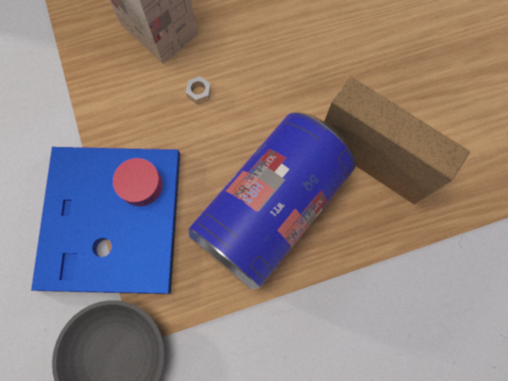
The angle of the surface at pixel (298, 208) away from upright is 52 deg.
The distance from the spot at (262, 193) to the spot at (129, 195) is 4.2 inches.
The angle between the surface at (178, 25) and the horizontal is 90 deg.
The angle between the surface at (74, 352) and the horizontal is 43 deg.
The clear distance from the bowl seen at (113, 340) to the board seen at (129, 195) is 0.4 inches.
